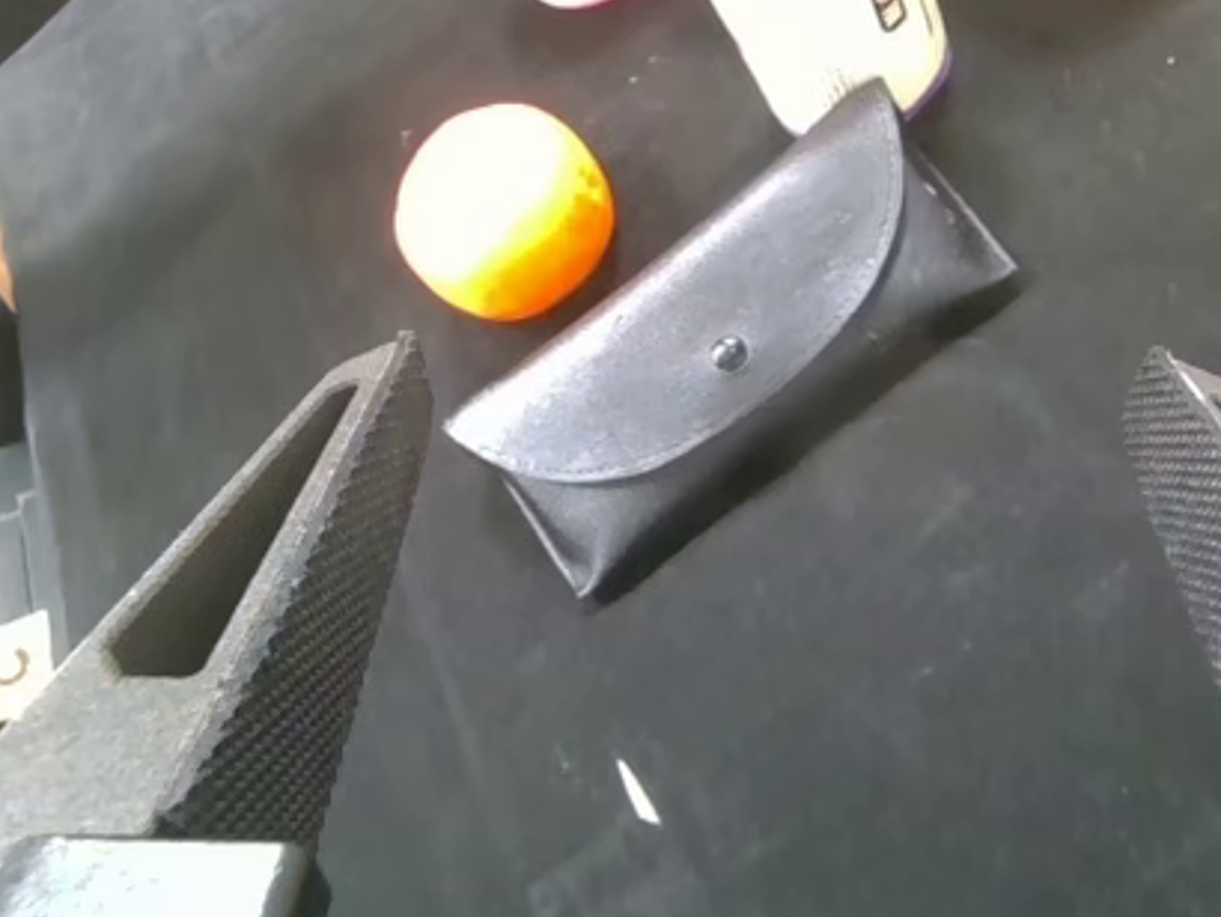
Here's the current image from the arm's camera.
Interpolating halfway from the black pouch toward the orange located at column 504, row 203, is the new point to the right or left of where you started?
left
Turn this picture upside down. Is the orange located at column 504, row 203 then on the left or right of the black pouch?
right
